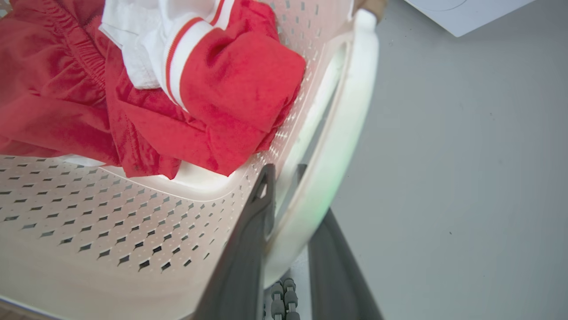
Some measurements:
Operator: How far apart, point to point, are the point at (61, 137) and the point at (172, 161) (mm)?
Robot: Approximately 81 mm.
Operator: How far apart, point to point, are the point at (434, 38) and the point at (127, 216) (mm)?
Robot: Approximately 551 mm.
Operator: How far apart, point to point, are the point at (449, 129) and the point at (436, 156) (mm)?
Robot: Approximately 58 mm.
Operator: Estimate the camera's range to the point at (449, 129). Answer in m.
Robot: Approximately 0.422 m.
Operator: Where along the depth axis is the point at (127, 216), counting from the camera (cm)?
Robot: Approximately 18.1 cm.
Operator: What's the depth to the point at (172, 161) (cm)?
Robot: Approximately 18.9 cm.
